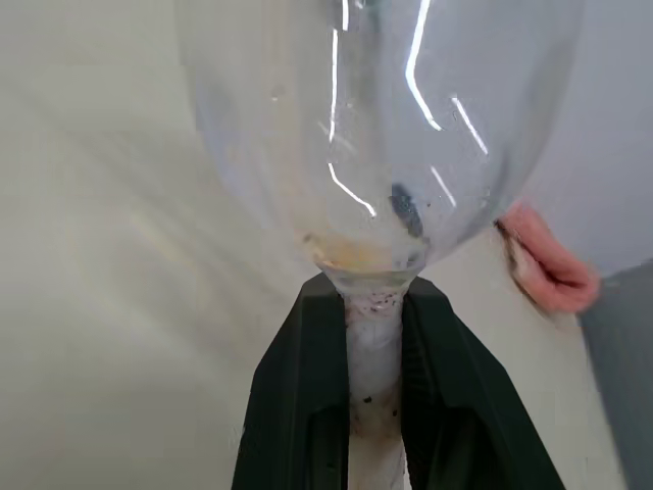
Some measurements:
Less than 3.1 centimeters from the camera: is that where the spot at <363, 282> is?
nope
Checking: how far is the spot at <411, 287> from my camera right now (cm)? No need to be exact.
8
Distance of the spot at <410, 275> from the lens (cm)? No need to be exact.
7
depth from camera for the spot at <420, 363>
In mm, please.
65
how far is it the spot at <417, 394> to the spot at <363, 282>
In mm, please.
21
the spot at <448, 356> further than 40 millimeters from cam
yep
